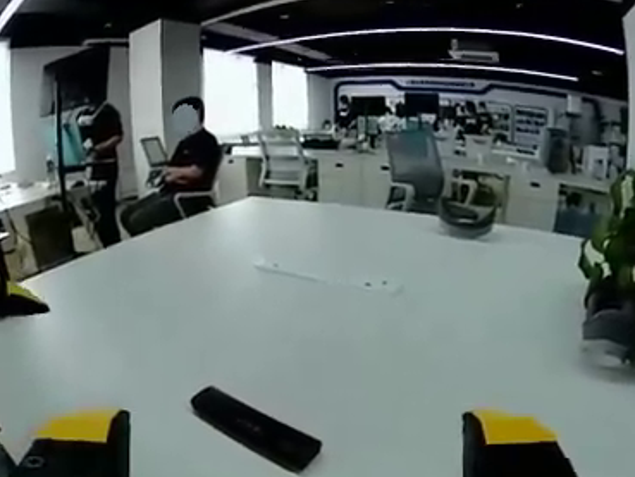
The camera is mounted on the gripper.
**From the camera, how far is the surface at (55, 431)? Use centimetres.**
7.0 centimetres or so.

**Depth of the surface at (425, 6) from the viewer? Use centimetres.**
354.5 centimetres from the camera.

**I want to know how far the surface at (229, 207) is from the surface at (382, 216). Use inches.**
About 20.9 inches.

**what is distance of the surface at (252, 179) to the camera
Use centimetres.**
336.0 centimetres from the camera.

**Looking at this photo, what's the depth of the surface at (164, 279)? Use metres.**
About 0.682 metres from the camera.

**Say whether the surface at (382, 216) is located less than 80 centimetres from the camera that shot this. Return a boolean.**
false

